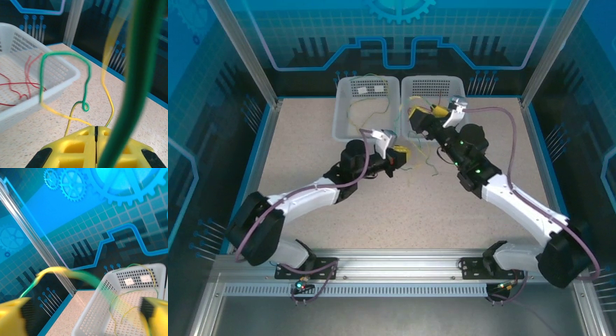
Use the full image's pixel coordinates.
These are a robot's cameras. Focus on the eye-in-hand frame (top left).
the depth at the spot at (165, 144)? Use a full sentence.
The camera sees the spot at (165, 144) at a depth of 40.7cm.

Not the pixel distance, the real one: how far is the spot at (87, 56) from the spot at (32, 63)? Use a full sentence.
The estimated distance from the spot at (32, 63) to the spot at (87, 56) is 36.9cm.

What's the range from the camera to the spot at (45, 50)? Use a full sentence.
The z-distance from the camera to the spot at (45, 50) is 42.9cm.

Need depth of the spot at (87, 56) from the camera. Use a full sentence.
The depth at the spot at (87, 56) is 76.8cm.

